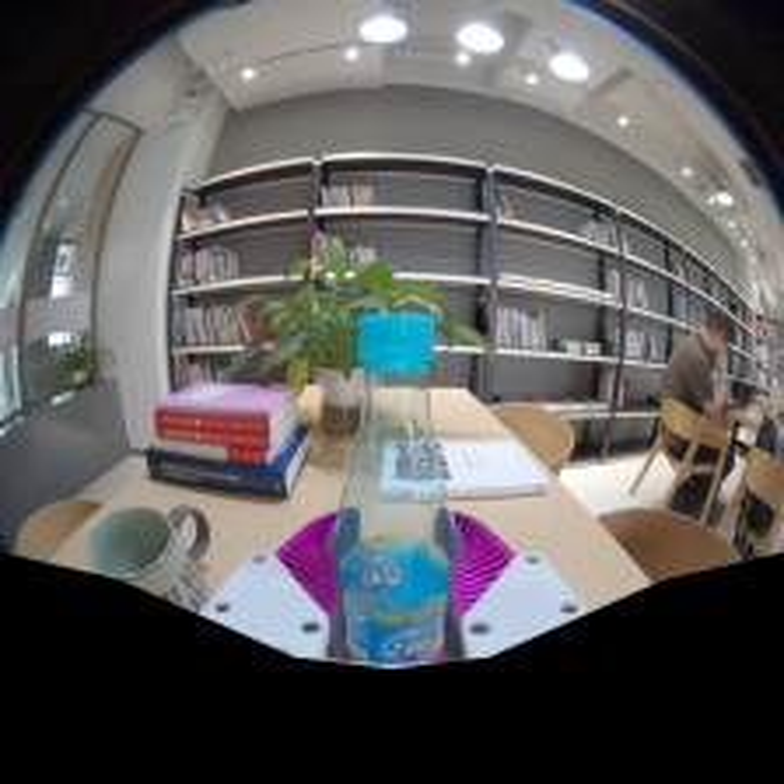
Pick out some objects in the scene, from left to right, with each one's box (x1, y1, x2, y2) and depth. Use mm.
1. dark blue book: [147, 427, 312, 497]; 359 mm
2. red book: [154, 382, 298, 434]; 369 mm
3. red book: [154, 438, 280, 466]; 364 mm
4. red book: [158, 427, 270, 452]; 363 mm
5. green potted plant: [228, 245, 494, 430]; 459 mm
6. white open book: [382, 441, 550, 500]; 448 mm
7. wooden chair: [490, 402, 574, 476]; 807 mm

